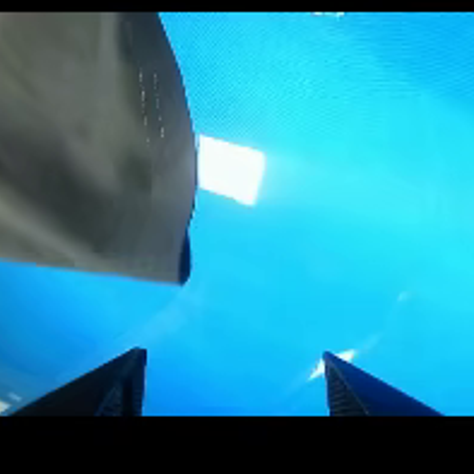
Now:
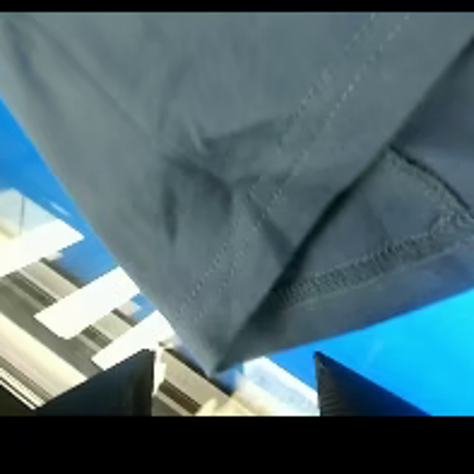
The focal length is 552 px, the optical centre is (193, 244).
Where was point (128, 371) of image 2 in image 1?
on the gripper
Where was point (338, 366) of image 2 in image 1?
on the gripper
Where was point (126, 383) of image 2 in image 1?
on the gripper
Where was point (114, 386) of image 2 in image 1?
on the gripper
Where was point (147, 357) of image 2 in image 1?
on the gripper
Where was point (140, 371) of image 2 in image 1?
on the gripper
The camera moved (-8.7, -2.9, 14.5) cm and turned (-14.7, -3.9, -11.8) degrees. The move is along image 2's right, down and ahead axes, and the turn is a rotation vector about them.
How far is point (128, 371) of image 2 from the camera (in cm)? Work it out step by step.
In image 1: it moves with the camera, so can't triangulate
Estimated depth ≈ 14.2 cm
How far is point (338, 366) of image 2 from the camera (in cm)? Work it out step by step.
In image 1: it moves with the camera, so can't triangulate
Estimated depth ≈ 14.9 cm
